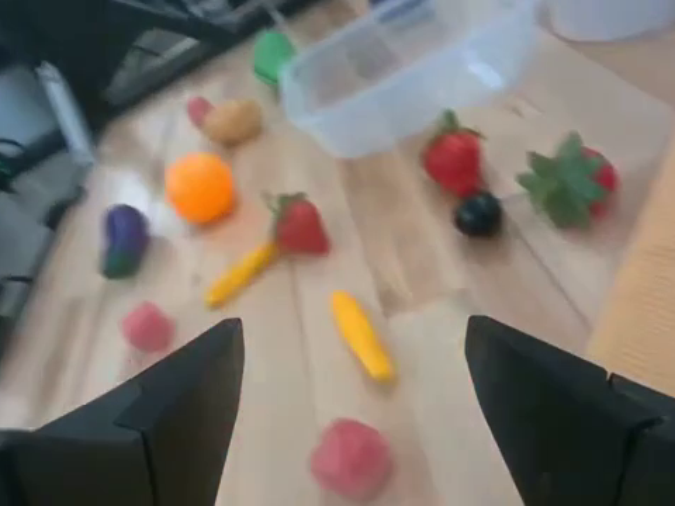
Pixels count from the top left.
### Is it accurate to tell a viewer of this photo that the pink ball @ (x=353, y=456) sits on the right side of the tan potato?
Yes

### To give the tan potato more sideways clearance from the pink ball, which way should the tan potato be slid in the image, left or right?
Left

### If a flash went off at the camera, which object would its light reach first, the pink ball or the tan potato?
The pink ball

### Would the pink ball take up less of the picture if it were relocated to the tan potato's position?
Yes

